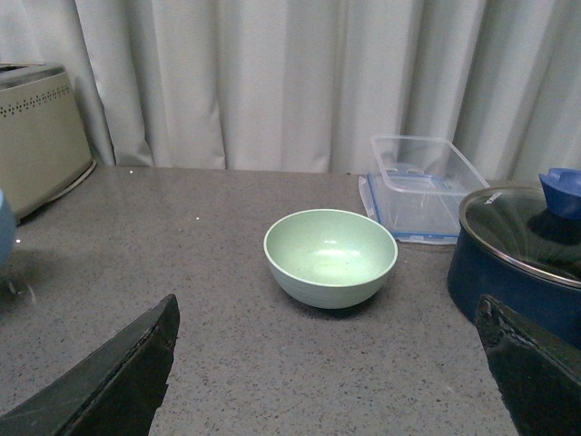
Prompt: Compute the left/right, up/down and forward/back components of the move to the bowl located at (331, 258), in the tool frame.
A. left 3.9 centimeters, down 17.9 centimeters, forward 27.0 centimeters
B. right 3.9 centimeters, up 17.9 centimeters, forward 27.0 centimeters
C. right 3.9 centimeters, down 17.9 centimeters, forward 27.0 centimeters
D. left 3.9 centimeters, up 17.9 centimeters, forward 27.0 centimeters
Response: C

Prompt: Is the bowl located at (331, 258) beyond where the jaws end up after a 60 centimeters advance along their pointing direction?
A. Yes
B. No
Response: B

